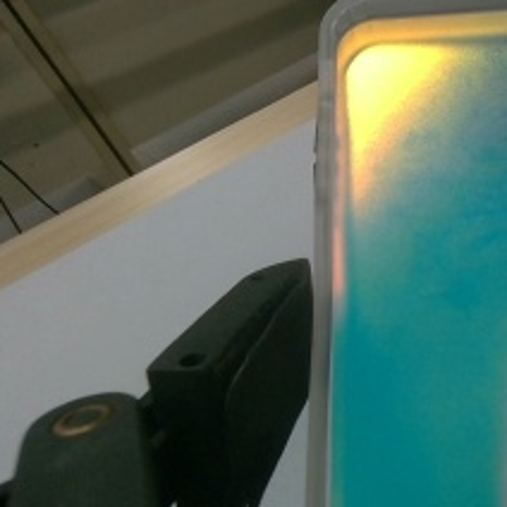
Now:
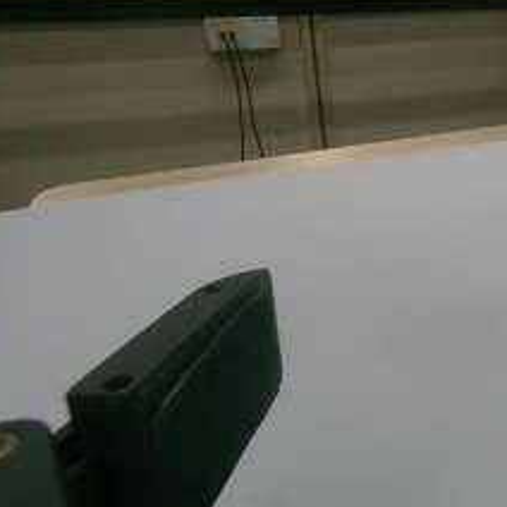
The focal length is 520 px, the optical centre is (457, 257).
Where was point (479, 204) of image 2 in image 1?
[117, 351]
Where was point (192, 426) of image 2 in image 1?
on the gripper
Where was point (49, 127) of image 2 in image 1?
out of view
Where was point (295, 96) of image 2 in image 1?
[32, 92]
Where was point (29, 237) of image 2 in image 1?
out of view
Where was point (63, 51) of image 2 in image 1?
out of view
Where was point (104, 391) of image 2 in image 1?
on the gripper
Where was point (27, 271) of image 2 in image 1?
out of view
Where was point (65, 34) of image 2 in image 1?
out of view
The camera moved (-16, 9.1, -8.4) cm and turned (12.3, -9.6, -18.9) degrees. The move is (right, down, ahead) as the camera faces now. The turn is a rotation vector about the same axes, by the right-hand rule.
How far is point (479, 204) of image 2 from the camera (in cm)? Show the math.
Same point in image 1: (117, 351)
Lens distortion: small
Corrected for the turn = (117, 351) rotated by (-12.3, 9.6, 18.9) degrees = (190, 357)
Shift in x = 190 - 479 = -289 px
Pixels from centre = 190 - 457 = -267 px
Depth = (focal length · move right - pixels from centre · move ahead) / shift = (520 · (-16) - (-267) · (-8.4)) / (-289) = (-8320 - 2242.8) / (-289) = -10562.8 / (-289) = 36.5 cm
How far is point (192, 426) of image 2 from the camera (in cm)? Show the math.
Same point in image 1: it moves with the camera, so can't triangulate
Estimated depth ≈ 6.6 cm
